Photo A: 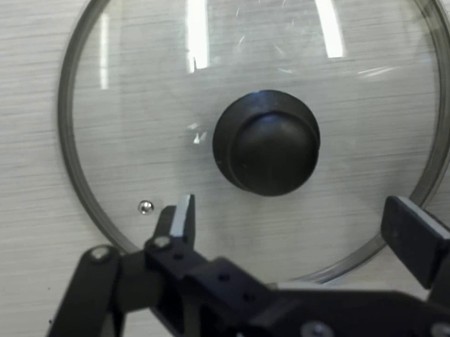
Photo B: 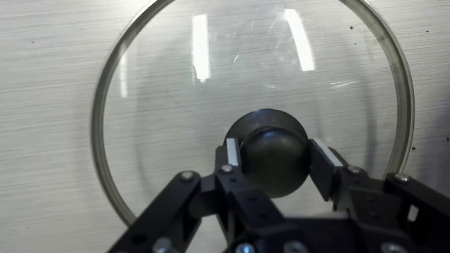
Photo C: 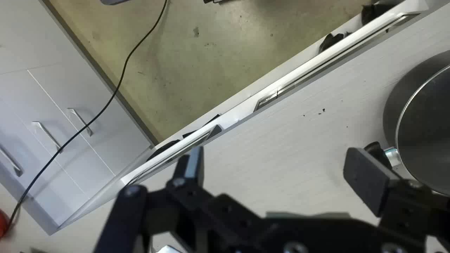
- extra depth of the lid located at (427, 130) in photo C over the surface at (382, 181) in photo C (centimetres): 30.4
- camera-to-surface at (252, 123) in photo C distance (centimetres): 60.0
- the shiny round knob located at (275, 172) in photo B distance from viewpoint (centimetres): 15.5
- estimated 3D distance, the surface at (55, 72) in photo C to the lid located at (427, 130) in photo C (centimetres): 167.5
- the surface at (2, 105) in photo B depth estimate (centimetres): 25.0
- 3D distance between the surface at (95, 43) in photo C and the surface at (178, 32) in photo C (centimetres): 63.1
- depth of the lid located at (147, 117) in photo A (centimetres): 22.0
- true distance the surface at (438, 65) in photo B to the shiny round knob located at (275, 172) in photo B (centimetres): 23.7
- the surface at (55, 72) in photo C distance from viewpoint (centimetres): 144.9
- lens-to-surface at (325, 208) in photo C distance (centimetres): 63.7
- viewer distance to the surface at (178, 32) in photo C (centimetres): 159.8
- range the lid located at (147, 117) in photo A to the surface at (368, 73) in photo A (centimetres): 14.1
